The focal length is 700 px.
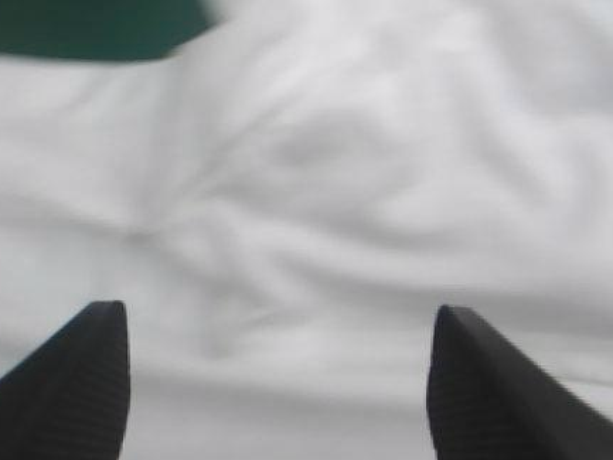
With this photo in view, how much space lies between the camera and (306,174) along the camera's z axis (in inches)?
10.04

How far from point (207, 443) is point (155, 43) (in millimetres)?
157

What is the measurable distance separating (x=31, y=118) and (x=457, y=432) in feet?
0.724

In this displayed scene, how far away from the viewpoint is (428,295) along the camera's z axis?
0.264 m

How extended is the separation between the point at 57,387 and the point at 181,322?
0.181m

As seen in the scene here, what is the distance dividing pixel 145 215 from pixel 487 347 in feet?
0.625

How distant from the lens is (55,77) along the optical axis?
0.278 metres

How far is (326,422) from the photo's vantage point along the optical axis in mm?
263

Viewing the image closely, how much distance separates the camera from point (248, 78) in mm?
262

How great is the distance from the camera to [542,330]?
0.268m

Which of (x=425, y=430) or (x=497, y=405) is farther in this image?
(x=425, y=430)

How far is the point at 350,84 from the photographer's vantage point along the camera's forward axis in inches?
10.47

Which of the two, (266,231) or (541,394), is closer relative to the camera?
(541,394)

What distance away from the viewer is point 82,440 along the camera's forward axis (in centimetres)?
9.9

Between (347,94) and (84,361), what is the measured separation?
0.615ft

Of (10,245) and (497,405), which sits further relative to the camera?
(10,245)

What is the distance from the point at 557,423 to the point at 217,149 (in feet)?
0.634

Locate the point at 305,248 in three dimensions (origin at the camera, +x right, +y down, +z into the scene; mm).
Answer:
(-1, 7, 264)

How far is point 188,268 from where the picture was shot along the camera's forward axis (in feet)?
0.883

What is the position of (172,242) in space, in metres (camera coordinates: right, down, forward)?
(-0.052, 0.005, 0.270)

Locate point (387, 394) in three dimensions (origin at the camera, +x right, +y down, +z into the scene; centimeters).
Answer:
(2.9, 5.9, 26.3)
